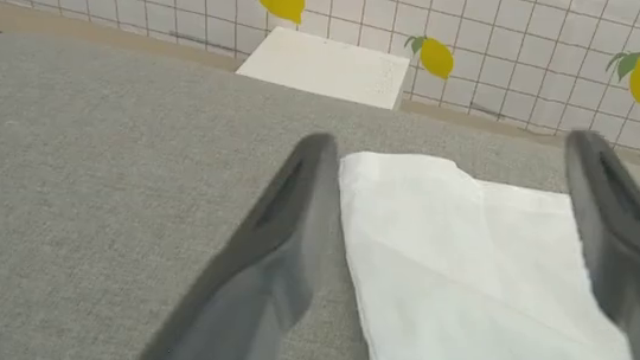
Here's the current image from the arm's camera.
How far are the surface at (x=388, y=240) and the surface at (x=578, y=62) from each other in cm? Number only.

68.3

closer one? the surface at (x=578, y=62) / the surface at (x=25, y=191)

surface at (x=25, y=191)

Which is closer to the camera if you compare the surface at (x=545, y=354) and the surface at (x=526, y=182)?

surface at (x=545, y=354)

What distance separates the surface at (x=388, y=240) from the camera in cm? Number only.

29.0

What's the 3D distance the surface at (x=526, y=182) to the surface at (x=13, y=1) in cm? Number only.

101.1

Distance of the surface at (x=38, y=237) relative to the surface at (x=25, y=191) in cm? Number only.

3.7

what depth is the surface at (x=38, y=237) at
(Unit: cm) Number only.

29.4

